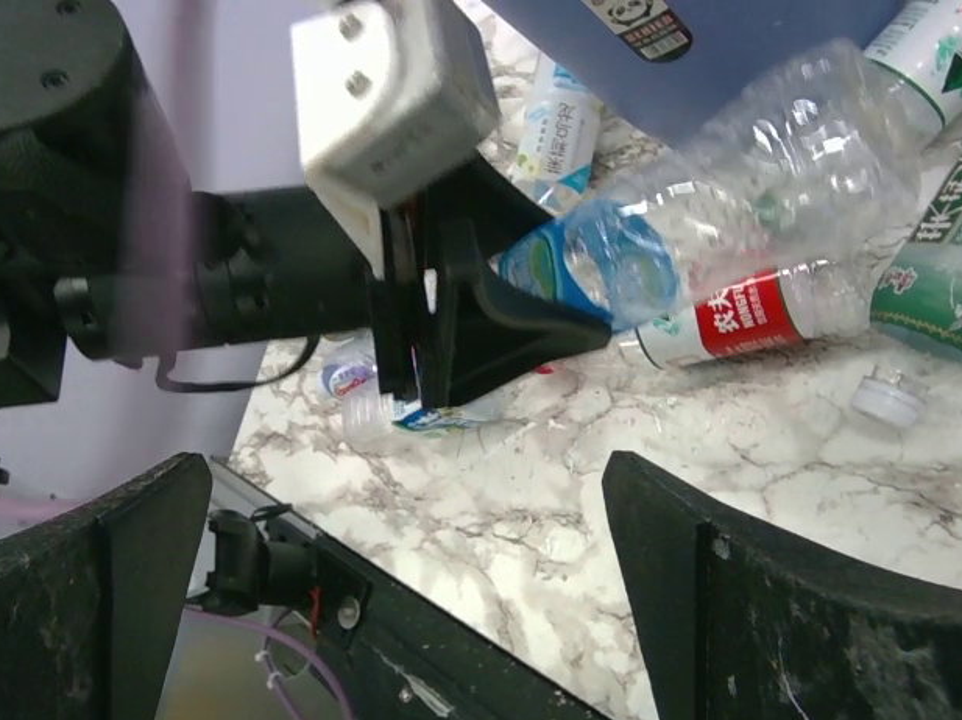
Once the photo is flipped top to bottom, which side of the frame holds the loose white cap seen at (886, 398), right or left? Right
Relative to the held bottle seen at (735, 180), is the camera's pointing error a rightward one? No
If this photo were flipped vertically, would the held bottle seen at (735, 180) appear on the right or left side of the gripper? Right
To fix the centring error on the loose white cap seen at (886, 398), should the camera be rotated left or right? Right
